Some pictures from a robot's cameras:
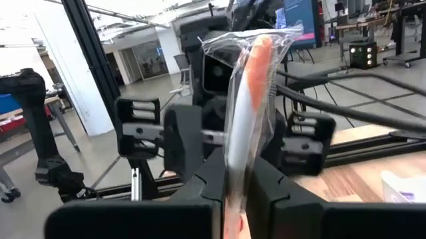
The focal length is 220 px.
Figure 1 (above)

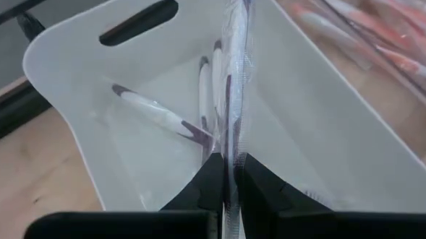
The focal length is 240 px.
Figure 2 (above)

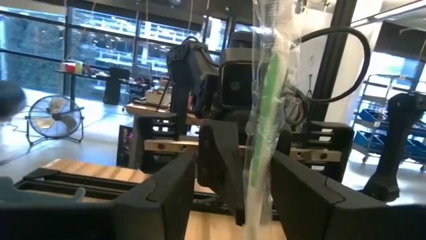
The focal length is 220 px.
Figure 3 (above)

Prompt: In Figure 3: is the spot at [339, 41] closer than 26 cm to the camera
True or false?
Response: false

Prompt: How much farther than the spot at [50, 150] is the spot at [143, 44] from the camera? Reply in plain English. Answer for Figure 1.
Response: Close to 433 cm.

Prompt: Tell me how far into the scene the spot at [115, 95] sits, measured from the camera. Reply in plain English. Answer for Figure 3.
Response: It's roughly 399 cm from the lens.

